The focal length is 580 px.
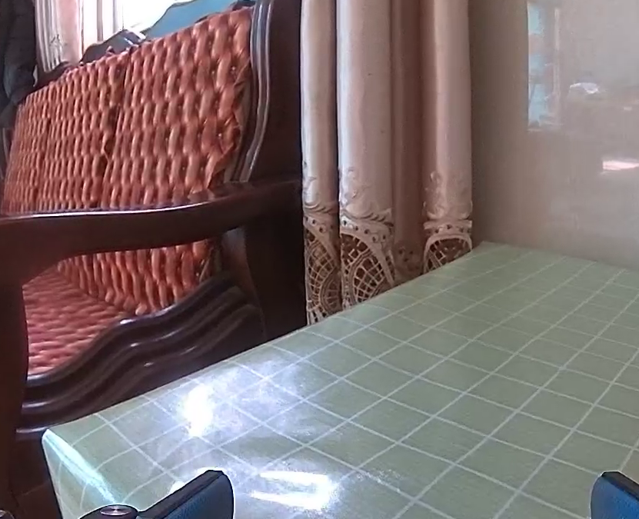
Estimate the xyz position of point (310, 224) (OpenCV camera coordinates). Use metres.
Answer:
(-0.011, -0.042, 0.679)

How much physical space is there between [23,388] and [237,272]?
0.32 m

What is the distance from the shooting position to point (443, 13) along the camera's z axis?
0.60m

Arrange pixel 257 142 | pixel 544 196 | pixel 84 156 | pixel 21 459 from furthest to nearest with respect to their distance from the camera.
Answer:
pixel 84 156 → pixel 257 142 → pixel 544 196 → pixel 21 459

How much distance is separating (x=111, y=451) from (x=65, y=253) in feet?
1.05

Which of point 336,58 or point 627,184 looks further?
point 336,58

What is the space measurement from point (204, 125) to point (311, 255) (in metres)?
0.28

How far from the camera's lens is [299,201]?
0.75 m

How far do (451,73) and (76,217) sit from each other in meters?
0.43

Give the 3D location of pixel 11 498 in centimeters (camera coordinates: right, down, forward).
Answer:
(-35.1, 24.4, 53.0)

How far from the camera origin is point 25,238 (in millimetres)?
521

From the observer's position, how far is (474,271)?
1.774 feet

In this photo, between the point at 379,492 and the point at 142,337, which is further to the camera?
the point at 142,337

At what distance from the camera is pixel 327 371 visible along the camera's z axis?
1.185 ft

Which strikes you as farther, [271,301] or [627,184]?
[271,301]

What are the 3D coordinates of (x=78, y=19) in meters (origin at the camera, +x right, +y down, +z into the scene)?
(-0.760, -0.749, 1.556)

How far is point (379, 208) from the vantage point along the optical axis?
0.64 metres

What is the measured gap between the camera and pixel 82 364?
63.6 centimetres

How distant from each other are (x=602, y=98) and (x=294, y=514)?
21.08 inches

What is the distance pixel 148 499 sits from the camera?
0.811ft

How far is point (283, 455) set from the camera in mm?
276

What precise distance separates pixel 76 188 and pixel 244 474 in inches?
42.79

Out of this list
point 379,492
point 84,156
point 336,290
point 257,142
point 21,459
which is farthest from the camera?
point 84,156
